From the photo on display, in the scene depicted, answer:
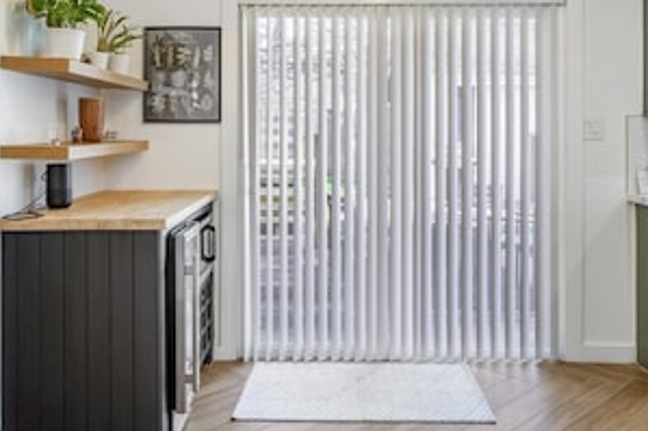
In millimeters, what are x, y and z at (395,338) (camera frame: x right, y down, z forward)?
(401, 680, 3800)

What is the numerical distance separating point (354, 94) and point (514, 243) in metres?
1.23

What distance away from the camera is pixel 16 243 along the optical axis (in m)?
2.52

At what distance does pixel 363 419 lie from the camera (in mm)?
3062

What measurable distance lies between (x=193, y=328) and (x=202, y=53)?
154 cm

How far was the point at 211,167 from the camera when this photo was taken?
147 inches

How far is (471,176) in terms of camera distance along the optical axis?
3.70 meters

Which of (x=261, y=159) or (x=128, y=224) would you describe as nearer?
(x=128, y=224)

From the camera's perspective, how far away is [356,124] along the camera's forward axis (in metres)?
3.68

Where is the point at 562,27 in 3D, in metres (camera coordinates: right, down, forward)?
(1.34, -1.06, 3.60)

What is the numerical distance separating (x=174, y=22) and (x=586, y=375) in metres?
2.95

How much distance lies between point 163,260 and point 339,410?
116 centimetres

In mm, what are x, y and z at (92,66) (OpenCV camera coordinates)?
(-1024, -665, 2850)

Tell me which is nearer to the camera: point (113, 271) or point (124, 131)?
point (113, 271)

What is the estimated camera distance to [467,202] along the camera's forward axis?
371 centimetres

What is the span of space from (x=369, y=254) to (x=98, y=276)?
1.67m

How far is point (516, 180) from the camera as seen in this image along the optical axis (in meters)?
3.70

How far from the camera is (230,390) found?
3.38 metres

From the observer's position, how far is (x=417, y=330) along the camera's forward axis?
3.80 metres

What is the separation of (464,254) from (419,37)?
49.0 inches

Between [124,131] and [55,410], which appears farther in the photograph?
[124,131]
